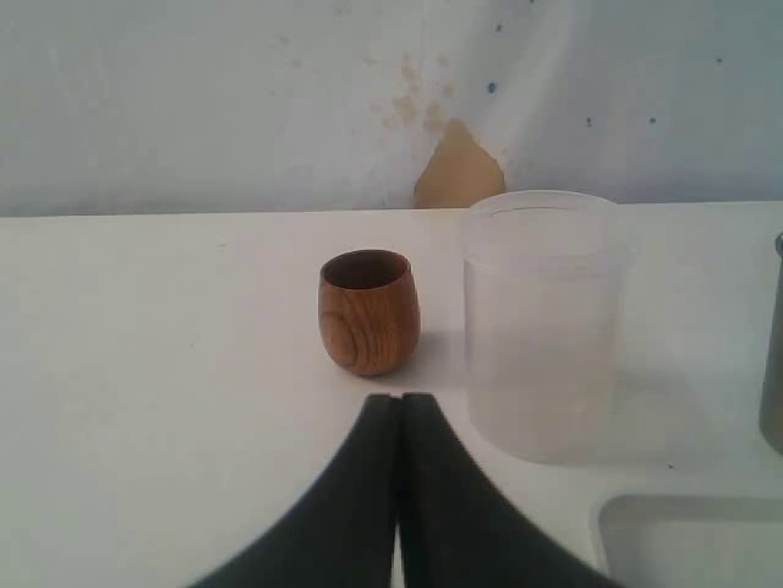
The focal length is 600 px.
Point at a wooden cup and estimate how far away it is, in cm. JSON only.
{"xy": [370, 314], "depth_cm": 40.4}
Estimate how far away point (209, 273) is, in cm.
60.0
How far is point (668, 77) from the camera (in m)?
0.62
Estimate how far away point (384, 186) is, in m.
0.73
